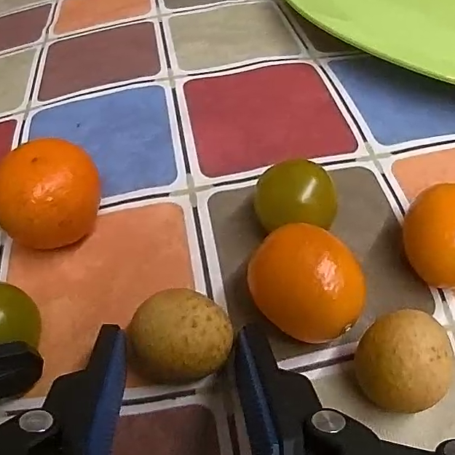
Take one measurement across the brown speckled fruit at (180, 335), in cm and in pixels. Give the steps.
True span ≈ 2.6 cm
Endpoints: (174, 288), (186, 382)
Apparent span = √((186 − 174)² + (382 − 288)²) = 95 px
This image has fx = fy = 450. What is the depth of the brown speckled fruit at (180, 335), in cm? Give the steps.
Distance = focal length × true span / apparent span = 450 × 2.6 / 95 = 12.3 cm
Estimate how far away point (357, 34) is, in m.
0.199
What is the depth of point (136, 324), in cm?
11.9
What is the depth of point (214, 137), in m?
0.187
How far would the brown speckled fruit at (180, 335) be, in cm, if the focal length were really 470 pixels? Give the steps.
Distance = focal length × true span / apparent span = 470 × 2.6 / 95 = 12.9 cm
